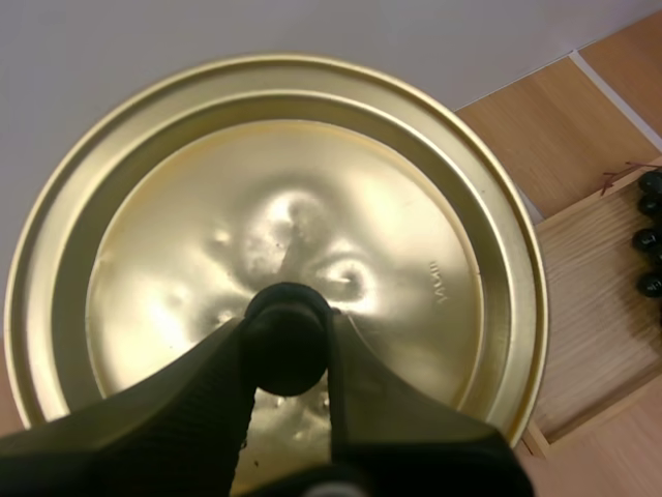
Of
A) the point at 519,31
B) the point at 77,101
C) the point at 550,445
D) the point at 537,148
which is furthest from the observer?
the point at 537,148

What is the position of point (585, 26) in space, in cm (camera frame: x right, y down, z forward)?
(25.1, -22.4, 40.4)

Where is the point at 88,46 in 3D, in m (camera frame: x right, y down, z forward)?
(-0.152, -0.123, 0.243)

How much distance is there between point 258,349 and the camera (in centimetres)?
11.8

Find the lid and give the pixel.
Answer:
(279, 249)

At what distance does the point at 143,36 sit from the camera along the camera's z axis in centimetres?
25.1

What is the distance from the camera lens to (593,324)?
34.9cm

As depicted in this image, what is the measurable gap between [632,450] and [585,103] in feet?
1.11

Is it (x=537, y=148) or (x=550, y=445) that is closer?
(x=550, y=445)

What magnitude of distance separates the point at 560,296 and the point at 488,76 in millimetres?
222

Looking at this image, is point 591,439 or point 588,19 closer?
point 591,439

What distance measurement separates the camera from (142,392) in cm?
7.7

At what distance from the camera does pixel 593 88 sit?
435 mm

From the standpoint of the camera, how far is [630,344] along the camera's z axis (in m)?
0.34

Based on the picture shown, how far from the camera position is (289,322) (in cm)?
11.7

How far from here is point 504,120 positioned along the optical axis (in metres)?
0.42

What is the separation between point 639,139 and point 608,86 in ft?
0.23

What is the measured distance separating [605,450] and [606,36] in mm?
429
